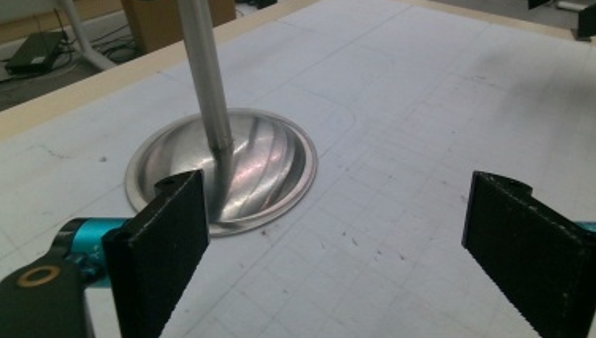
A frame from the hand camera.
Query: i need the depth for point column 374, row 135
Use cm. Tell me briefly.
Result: Depth: 30.5 cm.
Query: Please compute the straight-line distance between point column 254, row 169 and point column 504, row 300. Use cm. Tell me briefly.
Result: approx 18.3 cm
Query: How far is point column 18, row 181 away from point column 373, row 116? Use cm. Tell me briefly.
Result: About 29.7 cm apart.
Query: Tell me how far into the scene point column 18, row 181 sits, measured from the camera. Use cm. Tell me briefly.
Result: Somewhere near 26.2 cm.
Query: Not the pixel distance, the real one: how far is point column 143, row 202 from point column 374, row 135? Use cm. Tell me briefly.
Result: approx 19.5 cm
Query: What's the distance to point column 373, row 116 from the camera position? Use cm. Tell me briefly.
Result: It's roughly 32.6 cm from the lens.
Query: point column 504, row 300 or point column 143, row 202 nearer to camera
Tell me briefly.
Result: It looks like point column 504, row 300 is nearer.
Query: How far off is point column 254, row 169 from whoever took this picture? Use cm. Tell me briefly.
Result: That's 26.3 cm.
